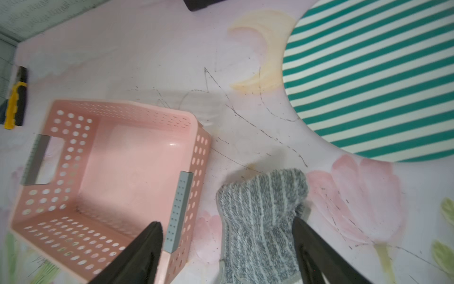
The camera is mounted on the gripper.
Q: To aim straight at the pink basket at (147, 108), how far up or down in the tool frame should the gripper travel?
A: Move 2.7 centimeters up.
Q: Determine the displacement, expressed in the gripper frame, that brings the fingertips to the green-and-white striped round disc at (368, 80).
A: Go 19.6 centimeters to the right, 5.7 centimeters up and 16.8 centimeters forward.
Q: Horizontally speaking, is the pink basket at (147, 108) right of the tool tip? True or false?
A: False.
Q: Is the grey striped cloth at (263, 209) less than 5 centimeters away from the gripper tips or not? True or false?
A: False.
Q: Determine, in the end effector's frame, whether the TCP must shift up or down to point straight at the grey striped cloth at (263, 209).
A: For pointing at the grey striped cloth at (263, 209), the required vertical shift in the tool frame is down.
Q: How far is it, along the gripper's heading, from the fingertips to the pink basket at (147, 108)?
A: Around 14.6 centimeters to go.
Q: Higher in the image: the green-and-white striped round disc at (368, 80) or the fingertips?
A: The green-and-white striped round disc at (368, 80) is higher in the image.
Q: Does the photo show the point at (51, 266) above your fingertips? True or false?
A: False.
